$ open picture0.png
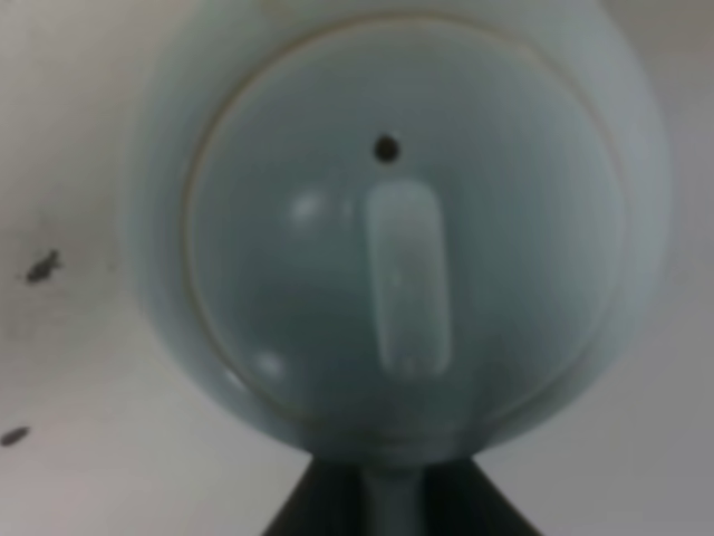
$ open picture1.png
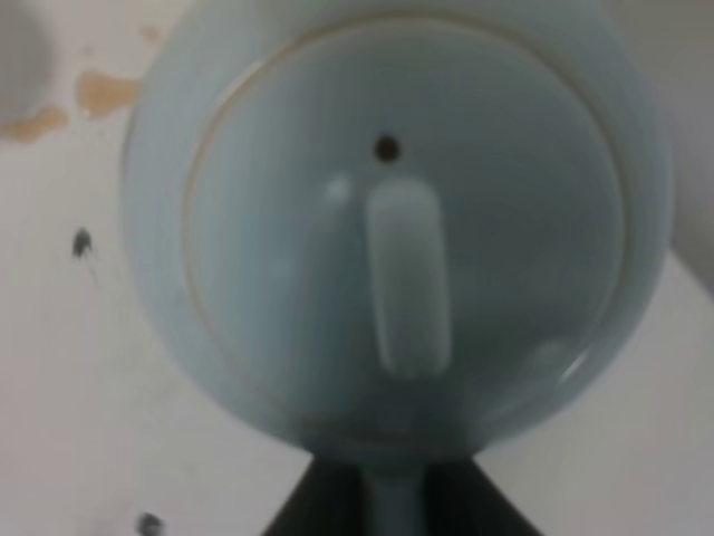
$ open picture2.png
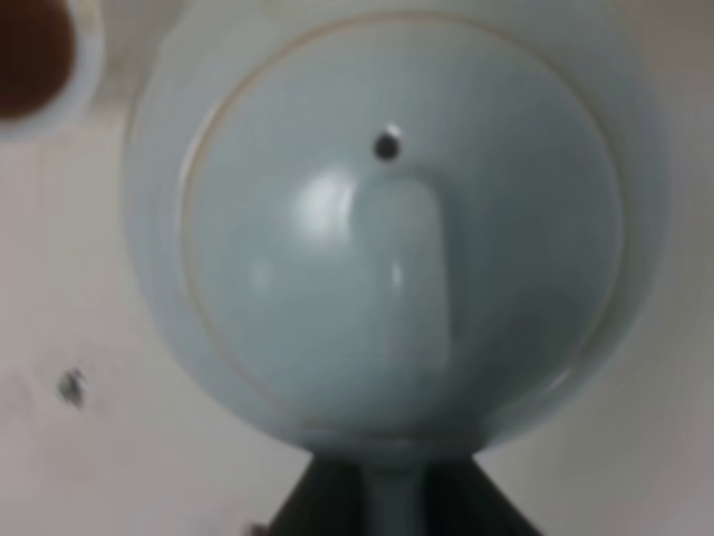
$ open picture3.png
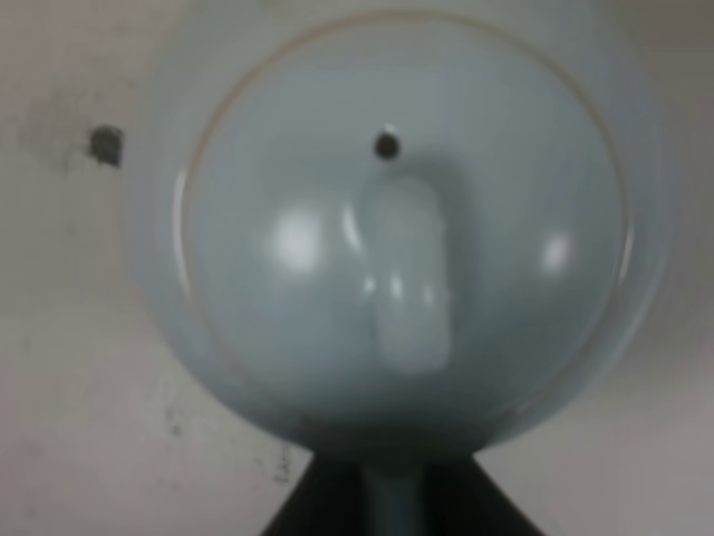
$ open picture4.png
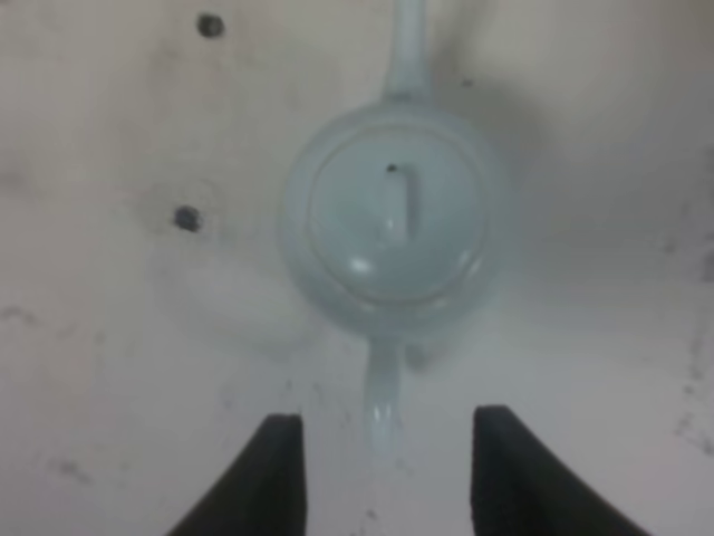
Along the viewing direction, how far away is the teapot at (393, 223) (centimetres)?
24.4 cm
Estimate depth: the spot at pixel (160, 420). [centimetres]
24.9 cm
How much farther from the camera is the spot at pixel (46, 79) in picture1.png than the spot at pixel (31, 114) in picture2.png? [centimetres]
3.6 cm
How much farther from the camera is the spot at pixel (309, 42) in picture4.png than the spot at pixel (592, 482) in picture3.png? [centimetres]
7.8 cm
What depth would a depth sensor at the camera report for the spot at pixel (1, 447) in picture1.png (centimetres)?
24.8 cm
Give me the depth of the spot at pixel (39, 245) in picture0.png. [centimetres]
18.9 cm
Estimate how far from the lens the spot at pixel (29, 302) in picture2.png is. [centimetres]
22.8 cm
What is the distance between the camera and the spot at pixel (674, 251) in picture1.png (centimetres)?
36.2 cm
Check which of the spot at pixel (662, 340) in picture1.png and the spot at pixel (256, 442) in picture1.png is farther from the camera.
the spot at pixel (662, 340) in picture1.png
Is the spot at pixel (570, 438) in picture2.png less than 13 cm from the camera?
nope
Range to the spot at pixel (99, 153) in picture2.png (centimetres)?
22.7 cm
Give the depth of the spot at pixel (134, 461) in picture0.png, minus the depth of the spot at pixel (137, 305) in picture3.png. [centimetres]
12.1 cm
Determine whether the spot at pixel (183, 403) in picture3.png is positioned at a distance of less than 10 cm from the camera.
nope
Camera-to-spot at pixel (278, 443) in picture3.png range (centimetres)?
16.9 cm
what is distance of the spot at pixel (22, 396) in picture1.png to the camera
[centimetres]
25.0 cm
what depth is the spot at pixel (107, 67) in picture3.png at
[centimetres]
16.0 cm
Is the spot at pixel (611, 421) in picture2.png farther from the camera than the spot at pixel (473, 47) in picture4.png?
yep
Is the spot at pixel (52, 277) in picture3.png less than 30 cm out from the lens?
yep
